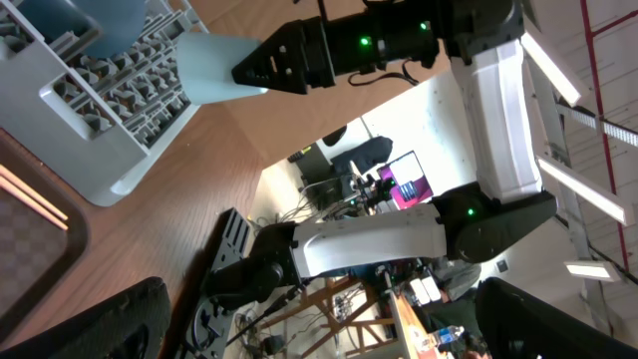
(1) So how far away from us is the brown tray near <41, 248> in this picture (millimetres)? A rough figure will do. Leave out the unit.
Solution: 308
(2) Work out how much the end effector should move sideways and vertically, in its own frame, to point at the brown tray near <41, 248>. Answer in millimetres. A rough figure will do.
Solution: left: 269, then down: 123
